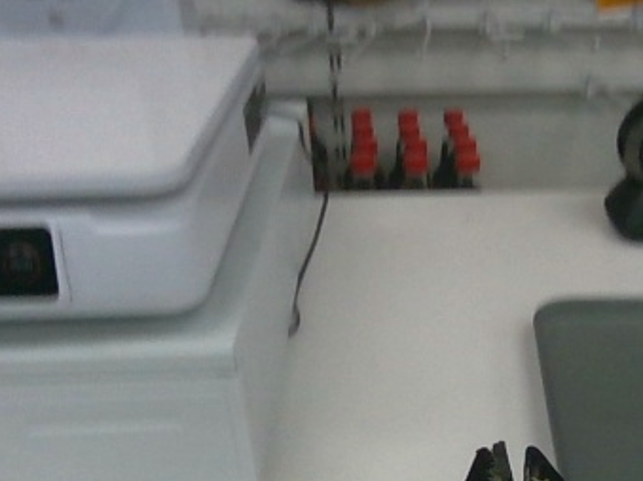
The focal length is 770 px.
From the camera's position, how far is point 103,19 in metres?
0.678

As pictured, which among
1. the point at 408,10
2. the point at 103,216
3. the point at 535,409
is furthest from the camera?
the point at 408,10

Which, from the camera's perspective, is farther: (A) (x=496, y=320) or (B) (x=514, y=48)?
(B) (x=514, y=48)

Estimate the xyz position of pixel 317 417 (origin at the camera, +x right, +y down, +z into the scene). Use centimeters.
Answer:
(-0.2, 11.5, 49.2)

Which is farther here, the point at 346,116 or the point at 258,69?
the point at 346,116

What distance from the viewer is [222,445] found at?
403 millimetres

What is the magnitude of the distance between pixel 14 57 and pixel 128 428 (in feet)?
1.065

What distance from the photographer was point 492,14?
1139mm

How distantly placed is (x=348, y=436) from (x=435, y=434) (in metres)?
0.055

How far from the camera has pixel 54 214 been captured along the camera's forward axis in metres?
0.367

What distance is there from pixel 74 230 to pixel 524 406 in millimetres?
291

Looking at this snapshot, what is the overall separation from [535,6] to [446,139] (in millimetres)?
241

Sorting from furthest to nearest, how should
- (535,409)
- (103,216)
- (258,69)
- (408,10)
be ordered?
(408,10) → (258,69) → (535,409) → (103,216)

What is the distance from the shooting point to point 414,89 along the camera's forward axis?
1.204 m

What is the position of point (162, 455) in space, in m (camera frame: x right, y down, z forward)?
(-0.082, 0.113, 0.407)

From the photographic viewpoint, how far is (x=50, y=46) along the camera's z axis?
24.67 inches

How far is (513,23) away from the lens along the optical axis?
1142 mm

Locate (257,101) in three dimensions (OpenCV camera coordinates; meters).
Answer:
(-0.044, -0.099, 0.567)

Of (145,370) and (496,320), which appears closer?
(145,370)

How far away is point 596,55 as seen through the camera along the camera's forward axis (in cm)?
115.5

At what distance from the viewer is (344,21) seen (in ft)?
3.806

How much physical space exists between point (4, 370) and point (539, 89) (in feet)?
3.228

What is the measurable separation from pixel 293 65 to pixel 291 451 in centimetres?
84.0
